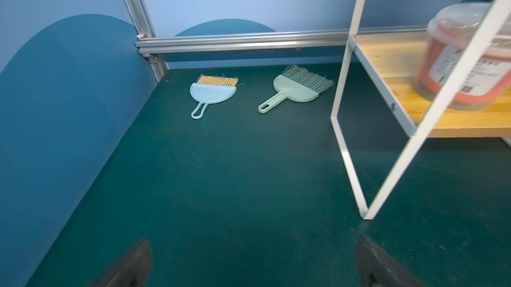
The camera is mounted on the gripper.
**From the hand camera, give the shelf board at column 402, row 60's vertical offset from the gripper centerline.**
Up 1.6 inches.

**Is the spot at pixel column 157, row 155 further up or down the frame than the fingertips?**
Up.

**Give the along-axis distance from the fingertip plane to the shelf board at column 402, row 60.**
~7.3 inches.

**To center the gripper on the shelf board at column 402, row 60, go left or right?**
Right.

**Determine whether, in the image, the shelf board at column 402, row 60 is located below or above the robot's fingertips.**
Above.

